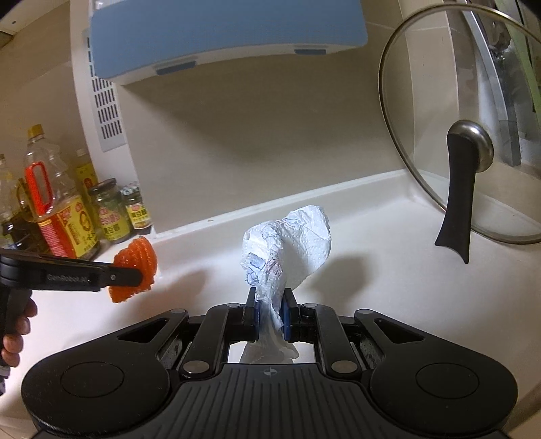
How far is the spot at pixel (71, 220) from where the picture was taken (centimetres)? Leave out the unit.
36.9

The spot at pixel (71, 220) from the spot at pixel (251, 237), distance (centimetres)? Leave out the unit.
42.0

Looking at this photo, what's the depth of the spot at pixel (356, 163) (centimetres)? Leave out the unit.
32.2

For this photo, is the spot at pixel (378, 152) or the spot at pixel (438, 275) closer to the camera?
spot at pixel (438, 275)

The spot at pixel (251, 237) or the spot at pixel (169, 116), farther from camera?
spot at pixel (169, 116)

